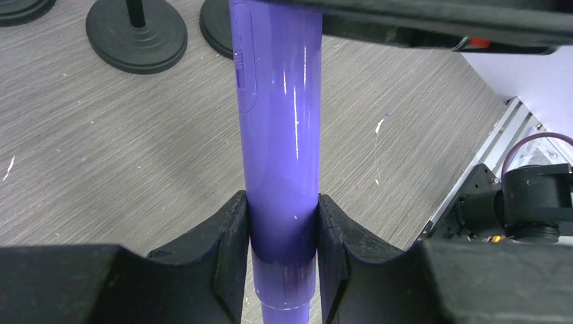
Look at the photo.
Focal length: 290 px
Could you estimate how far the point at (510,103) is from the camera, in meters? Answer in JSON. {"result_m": 0.574}
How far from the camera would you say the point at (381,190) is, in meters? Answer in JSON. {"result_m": 0.414}
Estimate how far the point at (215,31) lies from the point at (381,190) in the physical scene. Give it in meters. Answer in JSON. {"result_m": 0.312}
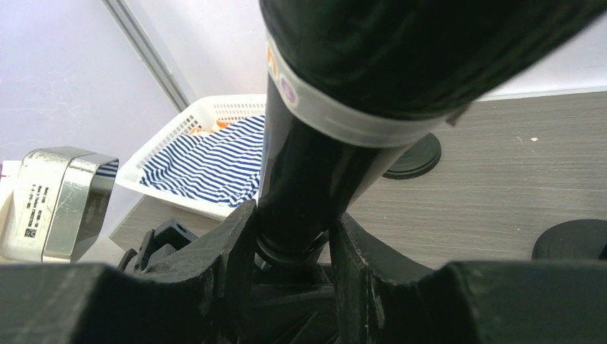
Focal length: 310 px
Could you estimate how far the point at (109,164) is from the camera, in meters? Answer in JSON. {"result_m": 0.136}
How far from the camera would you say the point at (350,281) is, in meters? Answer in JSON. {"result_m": 0.082}
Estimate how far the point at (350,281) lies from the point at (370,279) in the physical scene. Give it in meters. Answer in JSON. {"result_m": 0.019}
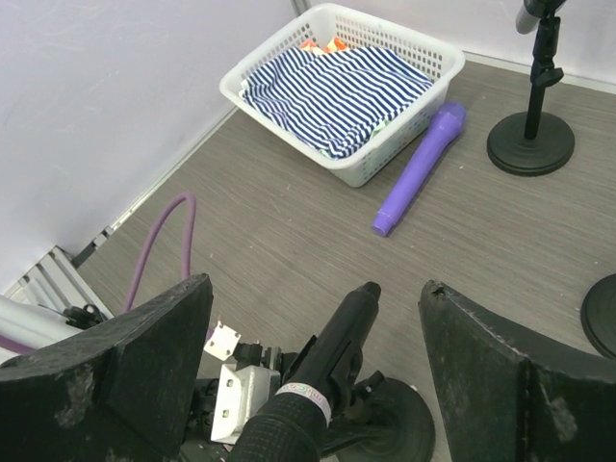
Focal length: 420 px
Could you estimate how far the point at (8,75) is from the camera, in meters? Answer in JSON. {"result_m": 0.632}
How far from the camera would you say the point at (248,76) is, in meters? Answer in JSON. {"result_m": 0.745}
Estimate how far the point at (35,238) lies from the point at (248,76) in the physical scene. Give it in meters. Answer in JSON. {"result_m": 0.485}
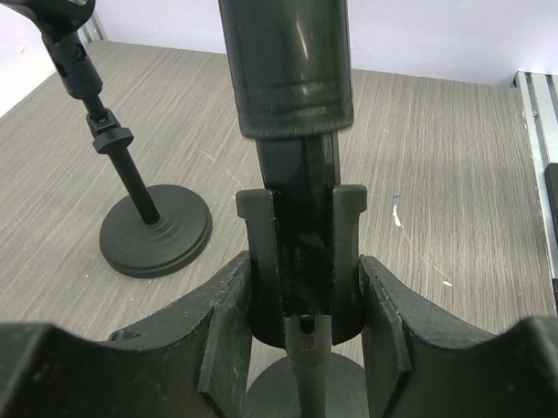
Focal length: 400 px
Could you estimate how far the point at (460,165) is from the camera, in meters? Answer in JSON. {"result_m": 0.454}
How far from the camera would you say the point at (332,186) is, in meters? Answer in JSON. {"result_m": 0.110}
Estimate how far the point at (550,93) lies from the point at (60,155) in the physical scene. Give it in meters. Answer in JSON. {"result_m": 0.666}
